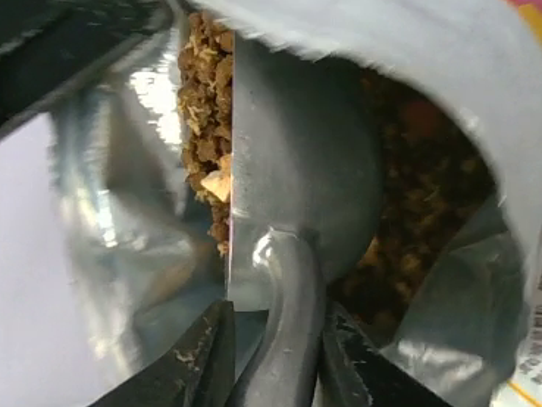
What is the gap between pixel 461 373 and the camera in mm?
153

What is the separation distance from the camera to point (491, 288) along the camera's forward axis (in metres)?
0.154

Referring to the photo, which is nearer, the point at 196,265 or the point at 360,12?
the point at 360,12

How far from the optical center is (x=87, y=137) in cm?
23.1

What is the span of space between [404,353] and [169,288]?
0.273 ft

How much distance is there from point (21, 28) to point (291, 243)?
141 mm

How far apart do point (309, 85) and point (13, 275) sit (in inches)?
24.65

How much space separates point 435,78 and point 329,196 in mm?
40

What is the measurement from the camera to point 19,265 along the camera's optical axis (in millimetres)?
700

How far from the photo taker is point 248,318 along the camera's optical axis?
0.466ft

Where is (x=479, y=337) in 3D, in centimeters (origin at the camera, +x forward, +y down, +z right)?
(15.3, 3.3, 5.1)

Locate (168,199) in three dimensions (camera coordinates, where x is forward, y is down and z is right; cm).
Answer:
(24.0, -0.1, -3.9)

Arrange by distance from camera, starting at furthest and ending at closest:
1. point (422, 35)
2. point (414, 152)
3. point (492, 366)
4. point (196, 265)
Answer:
point (196, 265) > point (414, 152) > point (492, 366) > point (422, 35)

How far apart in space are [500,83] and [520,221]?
29mm

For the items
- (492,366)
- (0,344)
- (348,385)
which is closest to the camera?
(348,385)

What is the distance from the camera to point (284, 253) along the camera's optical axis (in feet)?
0.463

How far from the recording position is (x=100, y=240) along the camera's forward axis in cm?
21.0

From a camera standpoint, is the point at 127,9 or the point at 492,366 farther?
the point at 127,9

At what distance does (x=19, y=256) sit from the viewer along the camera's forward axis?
0.697 meters

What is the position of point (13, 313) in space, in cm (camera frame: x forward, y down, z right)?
(71.0, 12.4, -28.9)

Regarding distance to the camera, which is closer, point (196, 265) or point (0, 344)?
point (196, 265)

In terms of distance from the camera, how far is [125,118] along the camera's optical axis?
244 millimetres
